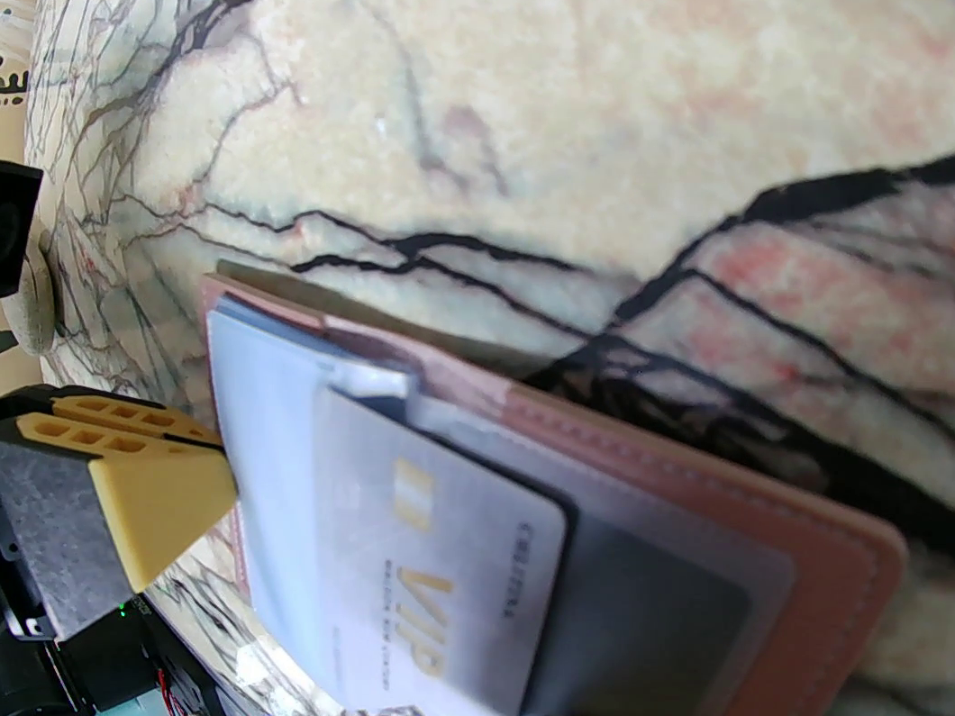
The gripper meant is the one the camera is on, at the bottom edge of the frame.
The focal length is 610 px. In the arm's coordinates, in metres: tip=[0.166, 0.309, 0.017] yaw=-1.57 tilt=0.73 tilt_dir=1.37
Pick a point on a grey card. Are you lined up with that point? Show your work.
Grey card: pixel (457, 551)
Where the gripper would land if lowered straight down: (509, 678)
Gap right in the image: about -0.012 m
Gap up in the image: about 0.021 m
Image right, in the arm's axes = (cos(yaw), sin(yaw)) = (cos(-1.57), sin(-1.57)) = (0.001, -1.000)
Image up, in the arm's axes = (-sin(yaw), cos(yaw)) = (1.000, 0.001)
Move = gap right * image right + gap up * image up = -0.012 * (0.001, -1.000) + 0.021 * (1.000, 0.001) = (0.021, 0.012) m
Target = tip + move = (0.166, 0.309) + (0.021, 0.012) = (0.187, 0.321) m
Distance to move = sqrt(0.021^2 + 0.012^2) = 0.024 m
Lined up (within 0.02 m)? 0.024 >= 0.02, so no
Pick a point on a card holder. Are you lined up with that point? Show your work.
Card holder: pixel (764, 551)
Where the gripper would land if lowered straight down: (509, 678)
Gap right in the image: about 0.034 m
Gap up in the image: about 0.037 m
Image right, in the arm's axes = (cos(yaw), sin(yaw)) = (cos(-1.57), sin(-1.57)) = (0.001, -1.000)
Image up, in the arm's axes = (-sin(yaw), cos(yaw)) = (1.000, 0.001)
Move = gap right * image right + gap up * image up = 0.034 * (0.001, -1.000) + 0.037 * (1.000, 0.001) = (0.037, -0.034) m
Target = tip + move = (0.166, 0.309) + (0.037, -0.034) = (0.203, 0.275) m
Distance to move = sqrt(0.037^2 + (-0.034)^2) = 0.050 m
Lined up (within 0.02 m)? 0.050 >= 0.02, so no
